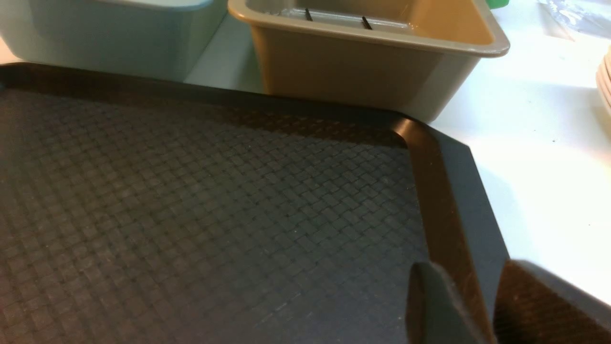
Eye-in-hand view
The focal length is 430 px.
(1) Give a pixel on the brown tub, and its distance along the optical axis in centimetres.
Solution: column 357, row 71, 33.7 cm
